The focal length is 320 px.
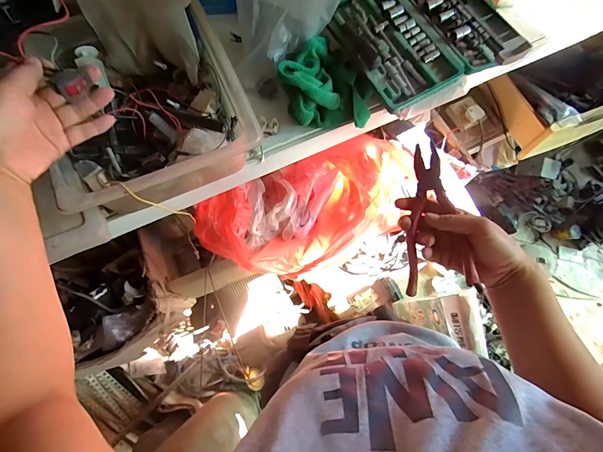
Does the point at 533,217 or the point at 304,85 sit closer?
the point at 304,85

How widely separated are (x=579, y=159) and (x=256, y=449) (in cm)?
192.9

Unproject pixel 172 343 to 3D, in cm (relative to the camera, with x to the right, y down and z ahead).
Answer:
(-51.8, 47.3, 129.4)

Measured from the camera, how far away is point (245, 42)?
0.50m

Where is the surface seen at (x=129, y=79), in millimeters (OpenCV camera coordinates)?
(-287, -245, 539)

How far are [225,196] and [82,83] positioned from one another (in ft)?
1.07

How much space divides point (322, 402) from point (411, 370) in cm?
8.5

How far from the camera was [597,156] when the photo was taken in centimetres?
149.0

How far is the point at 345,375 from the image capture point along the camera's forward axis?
0.936 ft

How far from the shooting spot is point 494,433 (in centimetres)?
20.3

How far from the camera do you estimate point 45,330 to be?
27.8 cm

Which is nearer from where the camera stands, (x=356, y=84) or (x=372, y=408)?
(x=372, y=408)

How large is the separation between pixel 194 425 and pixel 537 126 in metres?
1.23

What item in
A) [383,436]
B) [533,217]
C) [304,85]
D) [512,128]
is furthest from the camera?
[533,217]

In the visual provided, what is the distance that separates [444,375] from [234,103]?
0.41m

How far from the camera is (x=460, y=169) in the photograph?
814 millimetres

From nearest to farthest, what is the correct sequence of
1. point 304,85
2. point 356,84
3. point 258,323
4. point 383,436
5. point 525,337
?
point 383,436
point 525,337
point 304,85
point 356,84
point 258,323

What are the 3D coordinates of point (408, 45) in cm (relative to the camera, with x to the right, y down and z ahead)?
(16.0, -26.9, 47.8)

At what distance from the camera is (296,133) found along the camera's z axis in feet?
1.75

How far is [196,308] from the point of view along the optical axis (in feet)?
4.23

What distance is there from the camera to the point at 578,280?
145.0cm

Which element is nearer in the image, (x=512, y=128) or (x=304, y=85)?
(x=304, y=85)

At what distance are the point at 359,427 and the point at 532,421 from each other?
0.12 metres
